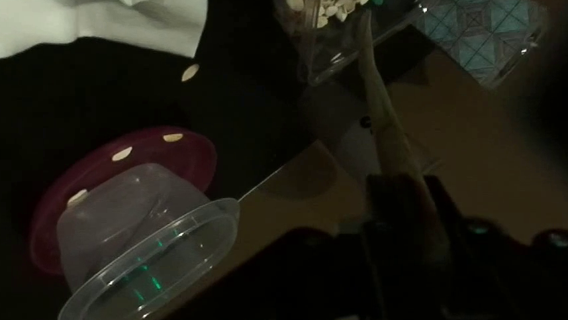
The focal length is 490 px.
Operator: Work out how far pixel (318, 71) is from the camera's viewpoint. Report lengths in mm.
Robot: 414
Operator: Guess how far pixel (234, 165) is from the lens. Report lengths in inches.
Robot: 23.2
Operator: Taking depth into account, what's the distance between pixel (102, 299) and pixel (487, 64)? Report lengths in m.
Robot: 0.474
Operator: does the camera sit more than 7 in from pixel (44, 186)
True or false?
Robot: True.
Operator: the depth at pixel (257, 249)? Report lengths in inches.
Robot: 25.5
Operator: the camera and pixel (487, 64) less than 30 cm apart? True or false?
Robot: False.
